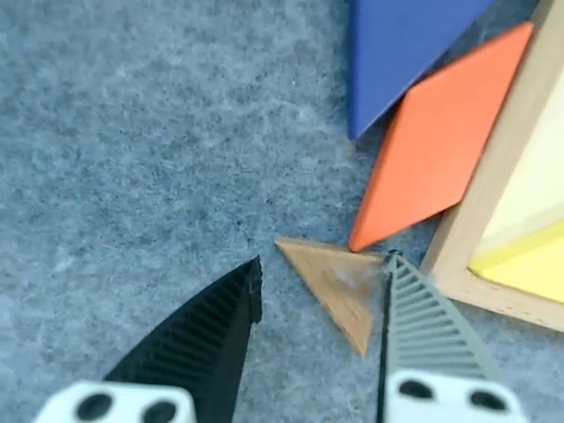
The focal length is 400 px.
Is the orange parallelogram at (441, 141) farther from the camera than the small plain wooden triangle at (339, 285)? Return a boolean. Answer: False
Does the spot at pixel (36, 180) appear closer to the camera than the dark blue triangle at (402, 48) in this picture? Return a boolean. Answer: False
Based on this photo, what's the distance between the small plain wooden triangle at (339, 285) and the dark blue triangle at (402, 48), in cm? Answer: 7 centimeters
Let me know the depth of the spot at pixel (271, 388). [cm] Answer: 14 centimeters
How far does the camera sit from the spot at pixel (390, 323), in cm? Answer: 9 centimeters
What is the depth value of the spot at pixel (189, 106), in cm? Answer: 11 centimeters
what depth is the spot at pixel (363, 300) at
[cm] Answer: 13 centimeters
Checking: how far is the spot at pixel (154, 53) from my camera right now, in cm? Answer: 11 centimeters
